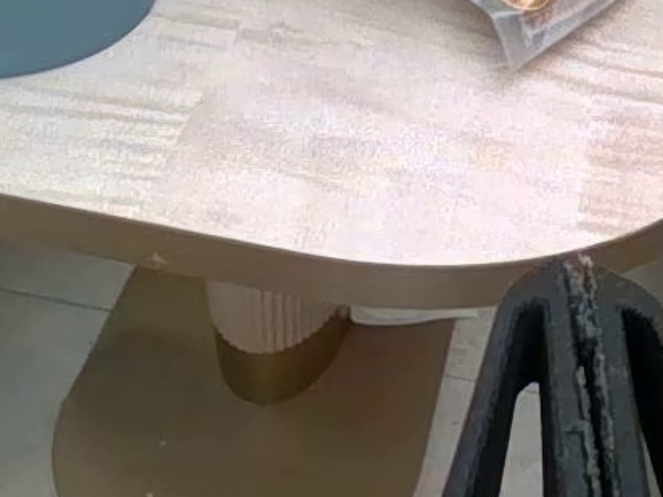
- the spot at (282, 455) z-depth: 1032 mm
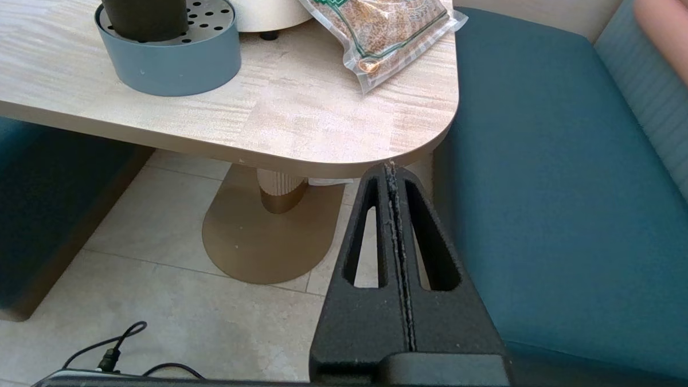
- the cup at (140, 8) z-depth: 291 mm
